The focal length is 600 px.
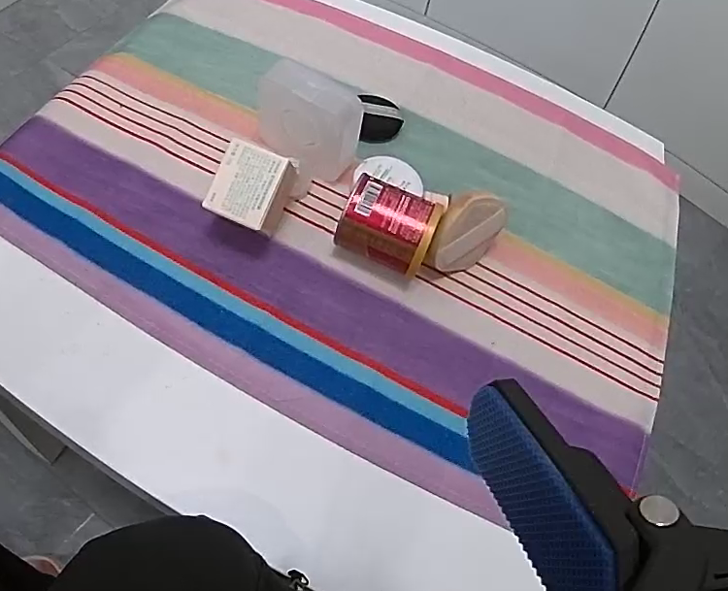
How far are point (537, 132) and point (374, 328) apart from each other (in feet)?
0.93

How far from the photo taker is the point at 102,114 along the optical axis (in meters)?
0.46

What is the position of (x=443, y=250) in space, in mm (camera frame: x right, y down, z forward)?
(55, -30, 413)

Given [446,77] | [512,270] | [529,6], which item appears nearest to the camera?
[512,270]

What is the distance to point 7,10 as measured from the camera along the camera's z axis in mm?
1163

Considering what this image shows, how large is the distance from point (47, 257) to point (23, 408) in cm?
11.0

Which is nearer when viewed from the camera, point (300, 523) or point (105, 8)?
point (300, 523)

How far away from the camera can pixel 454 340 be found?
420mm

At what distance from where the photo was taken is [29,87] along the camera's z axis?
3.433ft

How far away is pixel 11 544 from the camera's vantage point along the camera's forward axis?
2.125ft

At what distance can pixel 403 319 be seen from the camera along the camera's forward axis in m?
0.42

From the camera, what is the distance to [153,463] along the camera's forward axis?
0.33 m

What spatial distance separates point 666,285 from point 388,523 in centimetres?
32.5

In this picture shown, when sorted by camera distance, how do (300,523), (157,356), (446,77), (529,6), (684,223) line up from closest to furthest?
(300,523)
(157,356)
(446,77)
(529,6)
(684,223)

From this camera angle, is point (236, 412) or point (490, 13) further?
point (490, 13)

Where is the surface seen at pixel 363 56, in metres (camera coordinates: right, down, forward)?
(0.006, -0.235, 0.566)

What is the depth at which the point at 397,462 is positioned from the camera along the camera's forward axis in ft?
1.21

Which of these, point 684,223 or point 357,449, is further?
point 684,223

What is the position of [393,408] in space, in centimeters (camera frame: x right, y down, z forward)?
(2.1, 7.3, 38.5)

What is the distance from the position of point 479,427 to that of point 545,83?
578 millimetres

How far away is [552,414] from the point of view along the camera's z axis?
0.41 m

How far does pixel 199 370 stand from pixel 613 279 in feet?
1.12

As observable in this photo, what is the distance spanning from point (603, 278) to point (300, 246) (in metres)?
0.26
